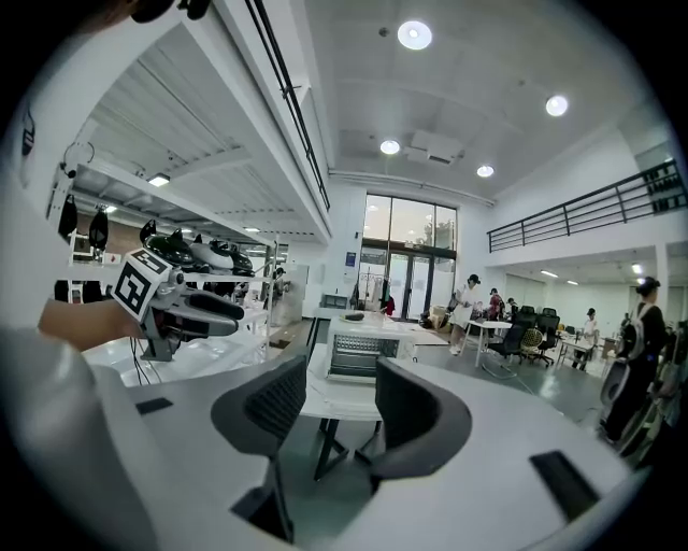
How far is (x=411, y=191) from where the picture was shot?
4.893m

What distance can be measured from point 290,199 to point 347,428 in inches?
117.85

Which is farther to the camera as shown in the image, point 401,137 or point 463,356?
point 401,137

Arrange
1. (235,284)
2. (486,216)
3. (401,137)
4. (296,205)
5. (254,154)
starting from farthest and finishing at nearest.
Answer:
(486,216)
(401,137)
(296,205)
(235,284)
(254,154)

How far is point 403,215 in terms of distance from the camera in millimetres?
5264

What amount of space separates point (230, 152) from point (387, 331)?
235.5 centimetres

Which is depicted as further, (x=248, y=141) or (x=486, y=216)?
(x=486, y=216)

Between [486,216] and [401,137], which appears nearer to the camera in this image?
[401,137]

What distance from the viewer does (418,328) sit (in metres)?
4.510

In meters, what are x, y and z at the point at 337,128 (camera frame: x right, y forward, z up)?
(-0.105, 3.712, 4.338)

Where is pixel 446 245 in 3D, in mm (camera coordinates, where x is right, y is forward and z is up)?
(3811, 5171, 1167)

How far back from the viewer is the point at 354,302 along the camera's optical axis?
190.15 inches

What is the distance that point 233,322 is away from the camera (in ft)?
0.703

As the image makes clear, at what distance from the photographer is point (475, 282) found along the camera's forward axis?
2.681 m

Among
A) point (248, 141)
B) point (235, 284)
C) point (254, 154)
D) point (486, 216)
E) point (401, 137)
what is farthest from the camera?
point (486, 216)

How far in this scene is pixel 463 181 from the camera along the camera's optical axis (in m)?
4.418

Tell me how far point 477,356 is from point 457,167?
576.3 centimetres

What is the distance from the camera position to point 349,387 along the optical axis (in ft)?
2.155

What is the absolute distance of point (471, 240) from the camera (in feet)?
15.635

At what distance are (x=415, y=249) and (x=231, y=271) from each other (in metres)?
5.318

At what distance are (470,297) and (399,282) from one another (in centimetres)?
265.1

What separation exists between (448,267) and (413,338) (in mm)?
5690

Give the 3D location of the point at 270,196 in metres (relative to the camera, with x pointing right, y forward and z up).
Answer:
(-1.280, 2.638, 1.494)
